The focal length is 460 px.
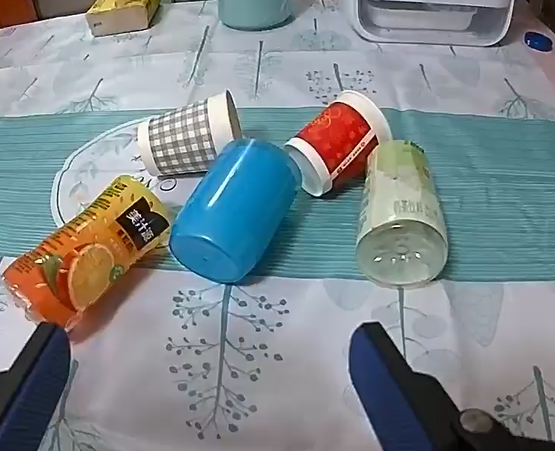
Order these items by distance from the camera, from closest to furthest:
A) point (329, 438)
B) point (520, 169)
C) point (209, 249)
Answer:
point (329, 438)
point (209, 249)
point (520, 169)

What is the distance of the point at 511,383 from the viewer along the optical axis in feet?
0.895

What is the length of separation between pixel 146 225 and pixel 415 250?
0.629 ft

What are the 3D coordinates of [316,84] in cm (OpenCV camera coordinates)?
(5.0, -16.8, 53.3)

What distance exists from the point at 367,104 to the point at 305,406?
244mm

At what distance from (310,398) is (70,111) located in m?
0.444

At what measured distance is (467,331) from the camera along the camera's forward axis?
304 mm

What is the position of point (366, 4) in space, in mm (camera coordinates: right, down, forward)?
(130, -298, 570)

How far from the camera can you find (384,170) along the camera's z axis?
1.109 feet

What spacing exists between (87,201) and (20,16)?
26.55 inches

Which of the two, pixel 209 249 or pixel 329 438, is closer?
pixel 329 438

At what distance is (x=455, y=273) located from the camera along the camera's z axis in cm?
33.9

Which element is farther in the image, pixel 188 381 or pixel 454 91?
pixel 454 91

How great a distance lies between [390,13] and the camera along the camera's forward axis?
0.577 meters

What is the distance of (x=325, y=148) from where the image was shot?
1.197 feet

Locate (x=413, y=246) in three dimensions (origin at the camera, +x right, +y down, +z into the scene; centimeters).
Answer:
(9.4, 1.4, 30.6)

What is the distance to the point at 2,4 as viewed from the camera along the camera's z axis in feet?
2.523

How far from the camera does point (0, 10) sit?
78.0 cm

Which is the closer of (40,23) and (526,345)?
(526,345)

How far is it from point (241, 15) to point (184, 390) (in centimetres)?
54.7

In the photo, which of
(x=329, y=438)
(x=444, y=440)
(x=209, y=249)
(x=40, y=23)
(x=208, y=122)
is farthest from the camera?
(x=40, y=23)

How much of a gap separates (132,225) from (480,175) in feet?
1.048

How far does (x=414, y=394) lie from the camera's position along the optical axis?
0.305ft
